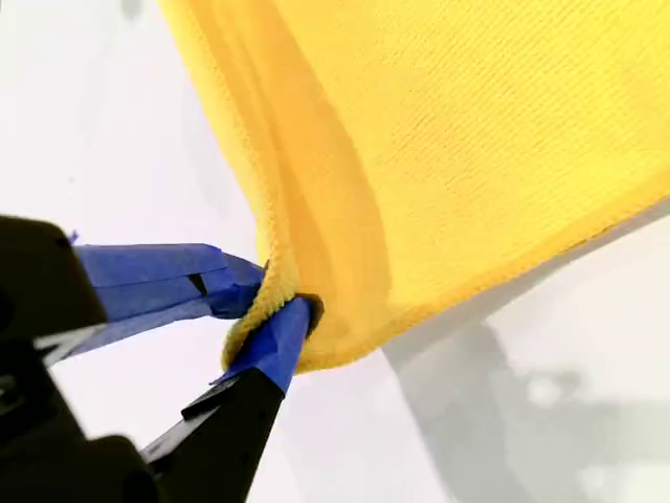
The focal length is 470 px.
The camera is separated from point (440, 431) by 18.2 cm.
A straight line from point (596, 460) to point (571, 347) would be 3.9 cm long.
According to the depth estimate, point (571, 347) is 15.3 cm from the camera.
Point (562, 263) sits 15.0 cm from the camera.
